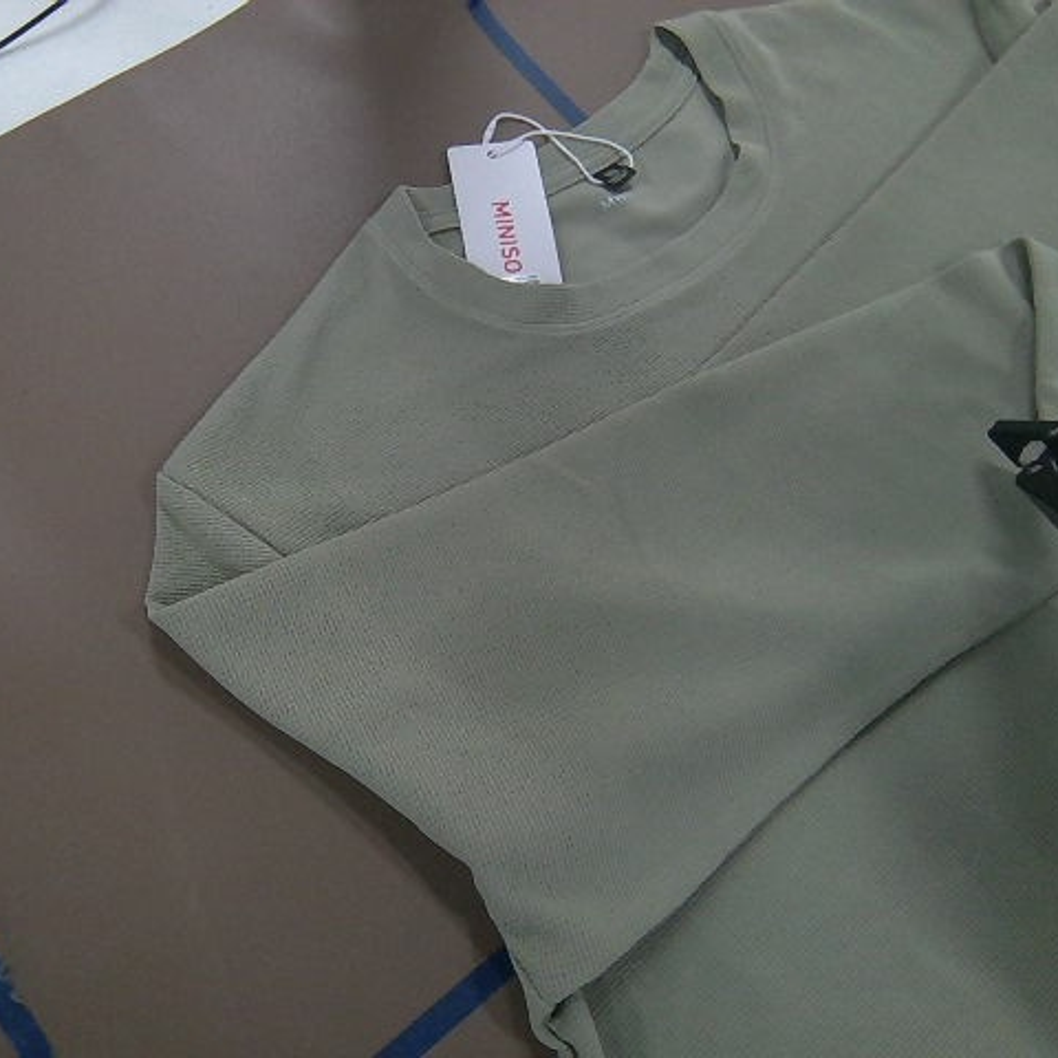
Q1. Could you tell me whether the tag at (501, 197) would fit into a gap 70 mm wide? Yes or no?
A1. Yes.

